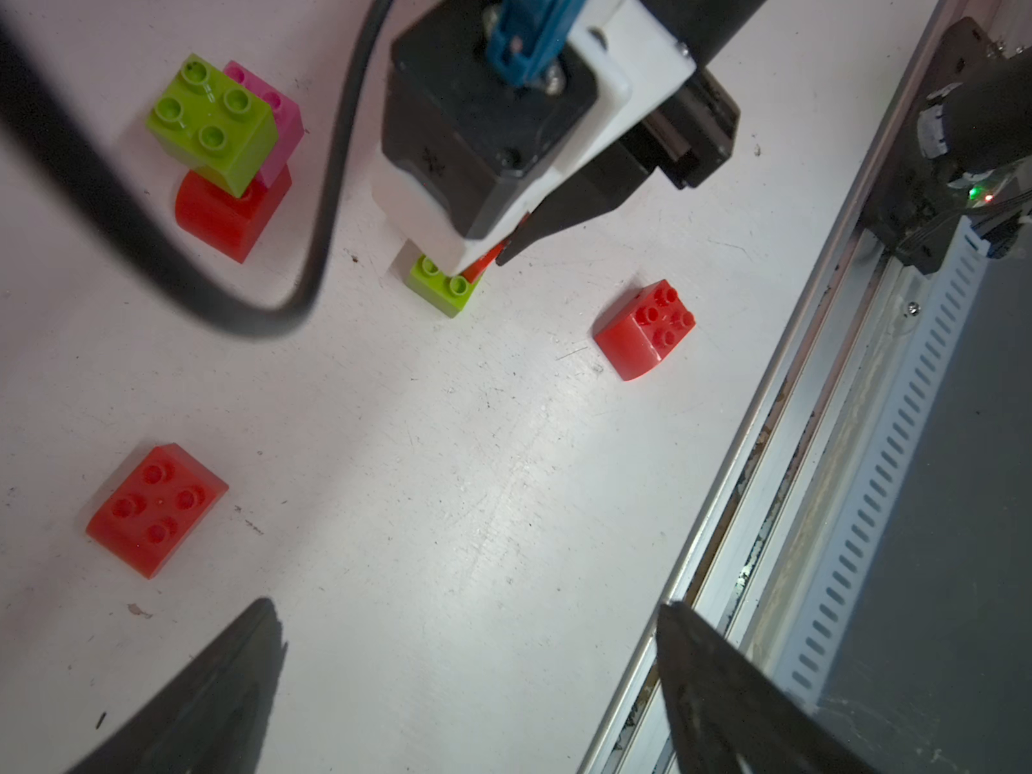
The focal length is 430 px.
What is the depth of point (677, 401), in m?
0.266
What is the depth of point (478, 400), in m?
0.235
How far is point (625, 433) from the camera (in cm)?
25.5
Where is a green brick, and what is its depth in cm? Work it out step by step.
Pixel: (213, 127)
Opposite edges: (188, 166), (241, 86)
Apparent span = sqrt((241 - 188)**2 + (166 - 86)**2) = 96 px
Real span ~ 3.4 cm
Depth = focal length * real span / apparent span = 430 * 3.4 / 96 = 15.2 cm
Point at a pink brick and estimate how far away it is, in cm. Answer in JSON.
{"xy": [287, 114], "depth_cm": 18.5}
